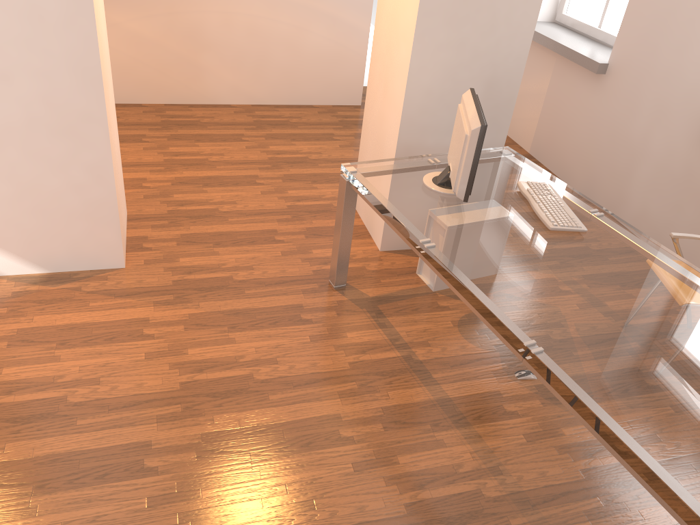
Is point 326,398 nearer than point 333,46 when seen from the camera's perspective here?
Yes

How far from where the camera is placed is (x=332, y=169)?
4808mm

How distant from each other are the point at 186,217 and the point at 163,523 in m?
2.20

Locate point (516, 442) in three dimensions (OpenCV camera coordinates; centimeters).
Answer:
(73, 79, 267)

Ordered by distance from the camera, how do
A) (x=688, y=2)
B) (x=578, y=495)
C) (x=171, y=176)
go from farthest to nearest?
(x=171, y=176)
(x=688, y=2)
(x=578, y=495)

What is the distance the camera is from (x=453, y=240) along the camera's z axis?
2584 millimetres

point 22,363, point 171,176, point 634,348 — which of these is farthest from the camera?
point 171,176

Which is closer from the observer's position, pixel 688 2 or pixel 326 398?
pixel 326 398

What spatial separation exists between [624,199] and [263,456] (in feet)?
10.9

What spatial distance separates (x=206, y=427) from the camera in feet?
8.39

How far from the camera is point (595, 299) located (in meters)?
2.33

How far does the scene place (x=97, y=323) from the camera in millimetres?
3021

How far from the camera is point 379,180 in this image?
3004 mm

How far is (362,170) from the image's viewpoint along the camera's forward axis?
10.1 feet

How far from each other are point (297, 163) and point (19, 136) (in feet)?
7.44

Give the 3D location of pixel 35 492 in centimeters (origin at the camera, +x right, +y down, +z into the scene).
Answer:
(-116, 85, 223)

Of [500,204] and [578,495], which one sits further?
[500,204]

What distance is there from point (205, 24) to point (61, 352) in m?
3.53

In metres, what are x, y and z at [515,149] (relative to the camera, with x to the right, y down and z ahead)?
(1.52, -1.04, 5.58)

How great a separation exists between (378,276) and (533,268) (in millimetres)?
1301

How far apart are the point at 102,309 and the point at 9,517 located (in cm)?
118

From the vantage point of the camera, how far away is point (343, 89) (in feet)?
19.7

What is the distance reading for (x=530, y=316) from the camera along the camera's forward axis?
7.20 ft
